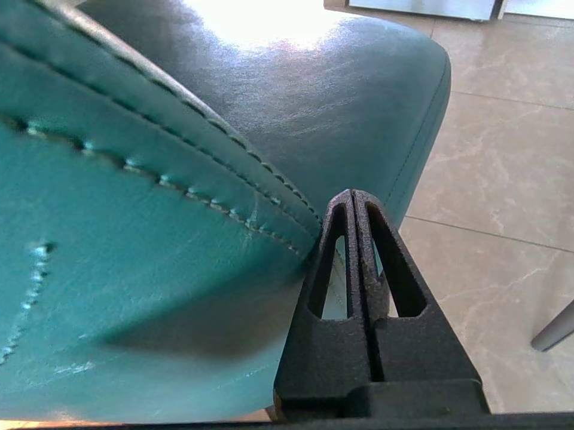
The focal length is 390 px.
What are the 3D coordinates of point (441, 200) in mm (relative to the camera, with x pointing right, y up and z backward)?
(415, 37, -1002)

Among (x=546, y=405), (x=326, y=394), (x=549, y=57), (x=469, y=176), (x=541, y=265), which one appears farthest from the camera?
(x=549, y=57)

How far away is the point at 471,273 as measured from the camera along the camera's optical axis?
2.799 ft

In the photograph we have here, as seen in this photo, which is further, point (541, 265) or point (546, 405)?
point (541, 265)

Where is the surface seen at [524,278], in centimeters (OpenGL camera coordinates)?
(53.9, -14.5, -82.7)

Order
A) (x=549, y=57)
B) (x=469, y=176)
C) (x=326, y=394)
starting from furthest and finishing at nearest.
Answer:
(x=549, y=57), (x=469, y=176), (x=326, y=394)

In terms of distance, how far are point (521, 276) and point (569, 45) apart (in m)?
1.173

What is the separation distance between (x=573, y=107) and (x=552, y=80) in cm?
16.2

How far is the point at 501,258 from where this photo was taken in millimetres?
869

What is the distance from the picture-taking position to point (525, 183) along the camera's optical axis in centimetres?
100.7

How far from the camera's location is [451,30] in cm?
161.1

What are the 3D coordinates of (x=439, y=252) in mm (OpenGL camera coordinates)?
(368, -91, -900)

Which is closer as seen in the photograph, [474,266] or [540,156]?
[474,266]

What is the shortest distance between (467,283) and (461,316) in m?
0.084

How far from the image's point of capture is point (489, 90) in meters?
1.303

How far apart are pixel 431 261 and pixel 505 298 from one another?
0.174 meters

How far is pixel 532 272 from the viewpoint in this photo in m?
0.835

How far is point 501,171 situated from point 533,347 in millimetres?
518

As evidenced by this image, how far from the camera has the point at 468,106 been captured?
1.256 metres

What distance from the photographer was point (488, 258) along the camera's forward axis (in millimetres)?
873

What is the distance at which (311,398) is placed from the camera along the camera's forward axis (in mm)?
64

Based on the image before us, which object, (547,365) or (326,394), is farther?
(547,365)

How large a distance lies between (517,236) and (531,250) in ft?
0.157
